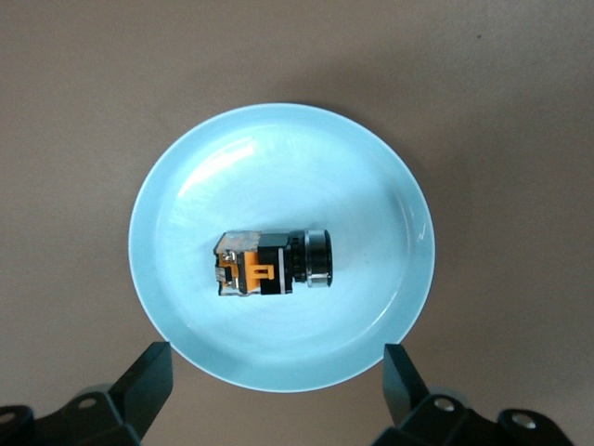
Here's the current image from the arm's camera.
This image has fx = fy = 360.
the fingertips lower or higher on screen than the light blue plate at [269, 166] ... lower
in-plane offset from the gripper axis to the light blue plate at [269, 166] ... 8mm to the left, 93mm up
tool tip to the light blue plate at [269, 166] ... 112mm
